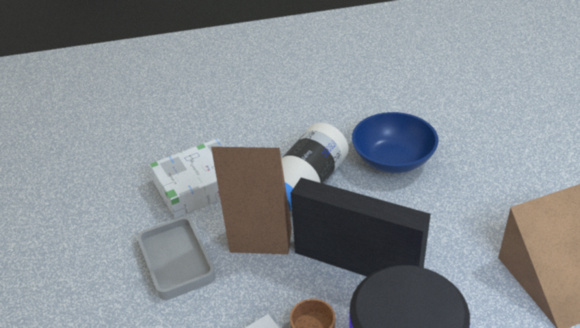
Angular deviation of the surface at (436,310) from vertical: 90°
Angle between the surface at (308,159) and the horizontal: 24°
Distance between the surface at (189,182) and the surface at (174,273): 0.095 meters
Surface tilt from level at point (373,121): 68°
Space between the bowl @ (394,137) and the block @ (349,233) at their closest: 0.092 meters
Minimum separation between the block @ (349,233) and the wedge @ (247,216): 0.005 meters
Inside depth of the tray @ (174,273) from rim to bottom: 0.008 meters
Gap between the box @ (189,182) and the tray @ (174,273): 0.012 meters
